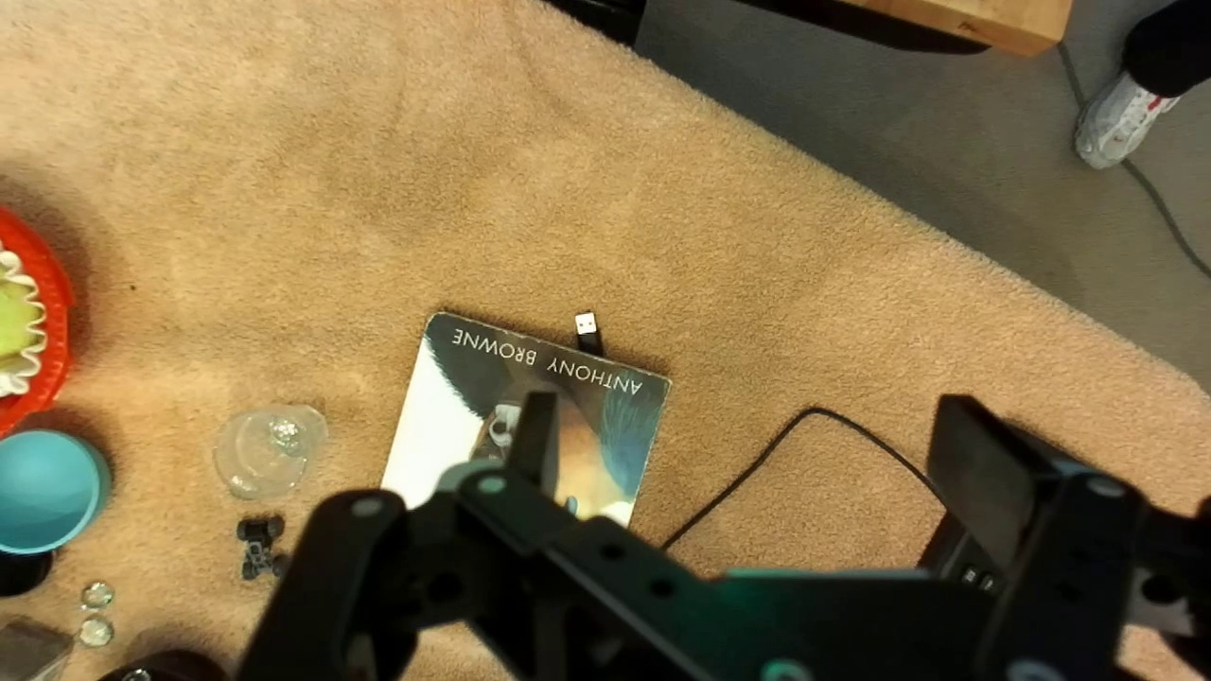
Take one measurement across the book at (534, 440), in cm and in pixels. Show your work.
True span ~ 16.1 cm
Opposite edges: (404, 403), (644, 472)
Span in the image = sqrt((644 - 404)**2 + (472 - 403)**2) = 250 px
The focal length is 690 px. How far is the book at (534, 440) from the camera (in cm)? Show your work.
Depth = focal length * true span / span in the image = 690 * 16.1 / 250 = 44.4 cm
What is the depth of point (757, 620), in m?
0.076
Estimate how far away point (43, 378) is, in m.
0.387
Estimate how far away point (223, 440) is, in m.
0.445
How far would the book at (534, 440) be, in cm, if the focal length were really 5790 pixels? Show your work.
Depth = focal length * true span / span in the image = 5790 * 16.1 / 250 = 372.9 cm
